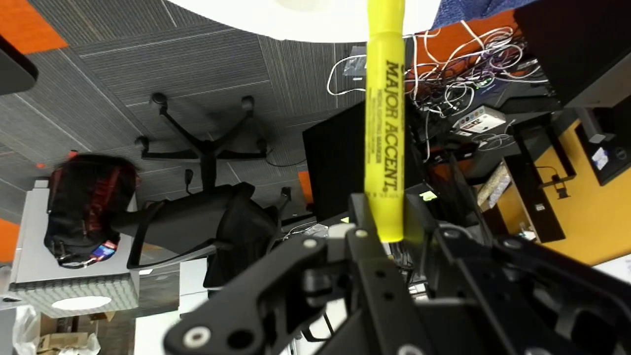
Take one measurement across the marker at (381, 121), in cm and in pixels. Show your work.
Real size ≈ 1.8 cm
Opposite edges: (365, 121), (404, 121)
Size in the image = 404 − 365 = 39 px
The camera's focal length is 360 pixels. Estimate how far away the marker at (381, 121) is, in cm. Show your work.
Distance = focal length × real size ÷ size in the image = 360 × 1.8 ÷ 39 = 16.6 cm
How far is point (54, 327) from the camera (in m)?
3.15
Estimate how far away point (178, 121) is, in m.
1.68
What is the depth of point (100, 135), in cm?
169.1
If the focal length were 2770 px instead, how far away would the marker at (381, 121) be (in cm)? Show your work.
Distance = focal length × real size ÷ size in the image = 2770 × 1.8 ÷ 39 = 127.8 cm
